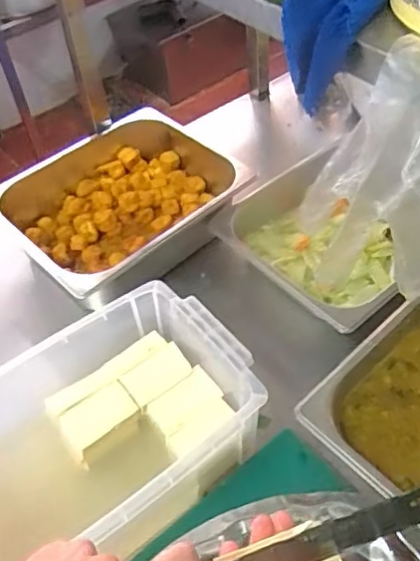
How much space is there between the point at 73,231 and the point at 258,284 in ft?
1.036

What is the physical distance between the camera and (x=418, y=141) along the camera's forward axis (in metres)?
0.416

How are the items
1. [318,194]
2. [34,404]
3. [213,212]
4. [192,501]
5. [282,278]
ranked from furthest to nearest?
[213,212]
[282,278]
[34,404]
[192,501]
[318,194]

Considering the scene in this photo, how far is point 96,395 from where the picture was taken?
2.389 feet

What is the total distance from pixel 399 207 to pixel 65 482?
19.22 inches

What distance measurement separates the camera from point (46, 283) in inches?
37.09

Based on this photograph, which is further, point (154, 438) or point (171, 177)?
point (171, 177)

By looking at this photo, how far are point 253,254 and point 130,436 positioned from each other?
1.036 ft

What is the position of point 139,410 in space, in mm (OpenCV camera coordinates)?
(-83, 152, 722)

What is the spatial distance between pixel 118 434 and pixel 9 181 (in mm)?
452

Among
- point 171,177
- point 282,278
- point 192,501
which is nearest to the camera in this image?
point 192,501

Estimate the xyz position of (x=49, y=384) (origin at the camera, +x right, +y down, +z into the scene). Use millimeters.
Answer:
(-194, 124, 740)

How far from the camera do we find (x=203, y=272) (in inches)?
37.42

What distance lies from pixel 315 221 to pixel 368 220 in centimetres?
5.9

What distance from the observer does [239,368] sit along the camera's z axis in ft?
2.166

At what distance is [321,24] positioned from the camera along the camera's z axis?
462 millimetres

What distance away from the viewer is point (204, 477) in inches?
26.26

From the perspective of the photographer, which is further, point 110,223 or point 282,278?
point 110,223

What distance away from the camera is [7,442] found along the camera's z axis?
73.9 centimetres

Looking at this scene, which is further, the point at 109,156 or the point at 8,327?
the point at 109,156

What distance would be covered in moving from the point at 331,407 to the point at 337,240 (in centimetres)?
28.7

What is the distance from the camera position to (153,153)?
107.9cm

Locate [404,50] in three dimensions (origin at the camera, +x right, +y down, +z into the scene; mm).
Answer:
(141, -167, 418)
